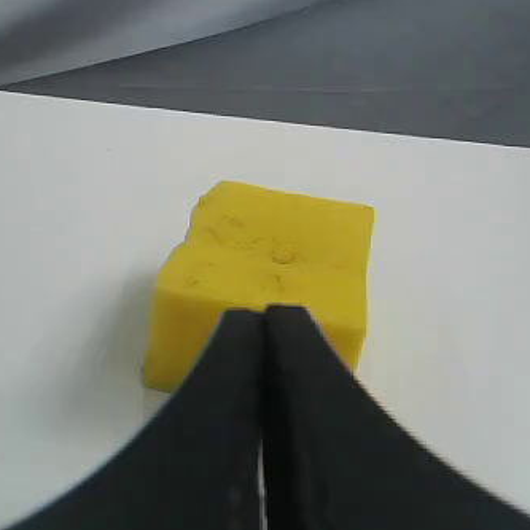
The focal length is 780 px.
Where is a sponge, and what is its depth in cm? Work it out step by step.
Location: (261, 247)
Endpoints: (156, 282), (365, 297)
Apparent span = √((365 - 156)² + (297 - 282)²) = 210 px
Physical span ≈ 10.0 cm
Distance = focal length × physical span / apparent span = 780 × 10.0 / 210 = 37.1 cm
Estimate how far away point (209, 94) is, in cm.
113.4
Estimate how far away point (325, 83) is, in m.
1.125
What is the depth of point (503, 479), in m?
0.362
